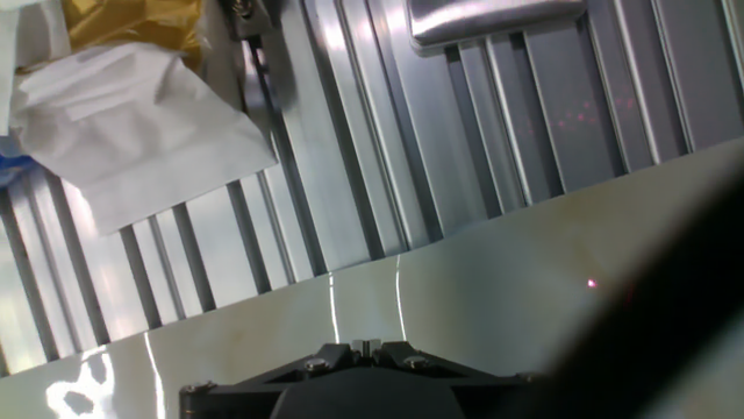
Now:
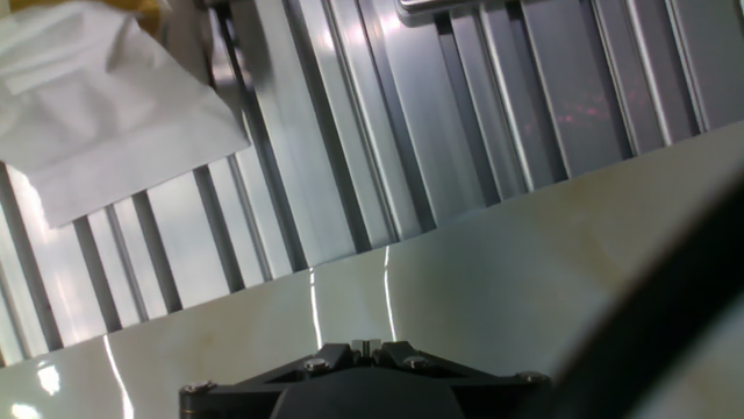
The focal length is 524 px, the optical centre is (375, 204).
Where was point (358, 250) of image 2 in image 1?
[373, 257]
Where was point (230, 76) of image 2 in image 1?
[260, 99]
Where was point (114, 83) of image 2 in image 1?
[160, 111]
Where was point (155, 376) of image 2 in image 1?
[191, 368]
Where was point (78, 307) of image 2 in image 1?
[124, 306]
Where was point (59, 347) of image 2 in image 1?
[107, 342]
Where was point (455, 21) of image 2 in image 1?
[463, 52]
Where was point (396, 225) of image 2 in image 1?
[407, 234]
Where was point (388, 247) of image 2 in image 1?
[400, 255]
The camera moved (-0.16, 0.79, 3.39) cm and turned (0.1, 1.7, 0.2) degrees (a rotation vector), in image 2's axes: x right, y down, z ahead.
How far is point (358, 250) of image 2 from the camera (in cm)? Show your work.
Same point in image 1: (373, 257)
Lens distortion: small
Without the rotation = (373, 257) rotated by (-0.1, -1.7, -0.2) degrees = (358, 258)
Shift in y = 258 − 250 = 8 px, too small to triangulate
Depth by eye ≈ 30.9 cm
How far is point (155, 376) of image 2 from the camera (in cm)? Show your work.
Same point in image 1: (191, 368)
Lens distortion: small
Without the rotation = (191, 368) rotated by (-0.1, -1.7, -0.2) degrees = (174, 371)
Shift in x = 174 − 155 = 19 px
Pixels from centre = 174 − 375 = -201 px
Depth = (focal length × move right − pixels from centre × move ahead) ÷ shift = (524 × (-0.16) − (-201) × 3.39) ÷ 19 = (-83.84 − (-681.39)) ÷ 19 = 597.55 ÷ 19 = 31.4 cm
